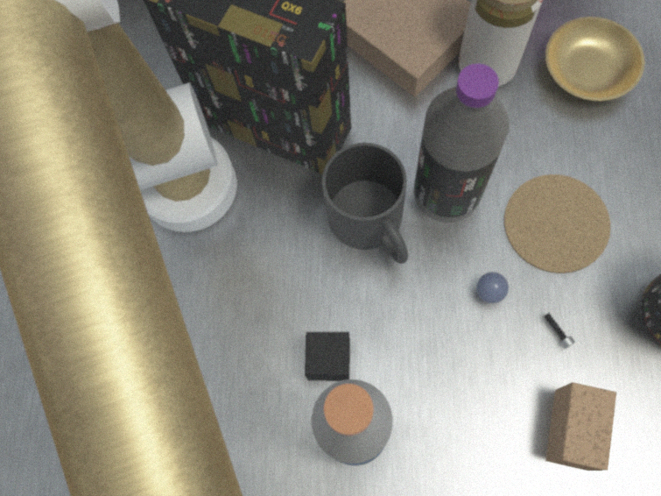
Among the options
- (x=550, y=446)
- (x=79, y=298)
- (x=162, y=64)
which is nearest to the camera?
(x=79, y=298)

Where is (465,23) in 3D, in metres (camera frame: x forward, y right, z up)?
(0.726, 0.142, 0.237)

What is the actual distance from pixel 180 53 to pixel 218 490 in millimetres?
452

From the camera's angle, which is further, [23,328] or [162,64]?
[162,64]

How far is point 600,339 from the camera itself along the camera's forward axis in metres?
0.654

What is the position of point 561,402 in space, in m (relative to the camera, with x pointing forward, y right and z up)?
(0.608, 0.204, -0.136)

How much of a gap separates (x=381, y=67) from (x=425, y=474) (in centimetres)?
42.0

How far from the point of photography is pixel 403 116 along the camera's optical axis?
0.738 meters

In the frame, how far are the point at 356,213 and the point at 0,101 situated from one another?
0.475 metres

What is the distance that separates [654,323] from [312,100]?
369 mm

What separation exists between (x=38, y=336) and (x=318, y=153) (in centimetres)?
45.7

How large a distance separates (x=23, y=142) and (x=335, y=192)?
46.9cm

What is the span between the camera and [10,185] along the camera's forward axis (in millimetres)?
248

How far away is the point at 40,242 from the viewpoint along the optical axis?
245 millimetres

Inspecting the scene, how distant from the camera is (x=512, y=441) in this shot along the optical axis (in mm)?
629

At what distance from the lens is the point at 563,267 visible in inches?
26.50

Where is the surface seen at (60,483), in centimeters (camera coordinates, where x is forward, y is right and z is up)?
(63.8, -24.8, -21.6)

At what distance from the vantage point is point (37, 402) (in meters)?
0.662

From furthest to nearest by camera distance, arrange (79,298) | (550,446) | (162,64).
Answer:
1. (162,64)
2. (550,446)
3. (79,298)

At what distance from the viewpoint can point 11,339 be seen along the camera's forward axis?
0.683 m

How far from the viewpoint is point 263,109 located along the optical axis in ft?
2.100
